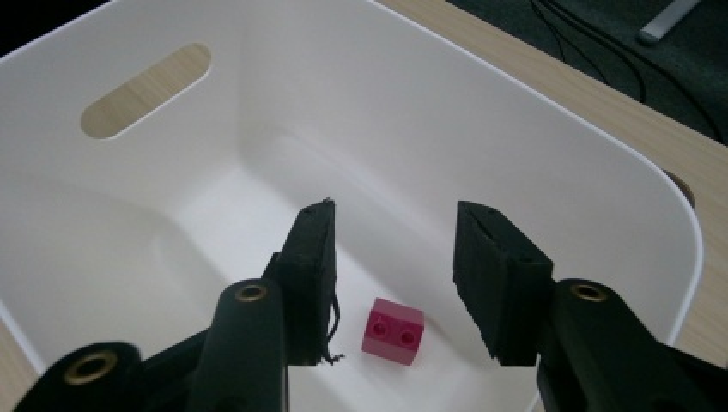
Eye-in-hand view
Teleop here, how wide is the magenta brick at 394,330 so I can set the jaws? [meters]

Probably around 0.032 m.

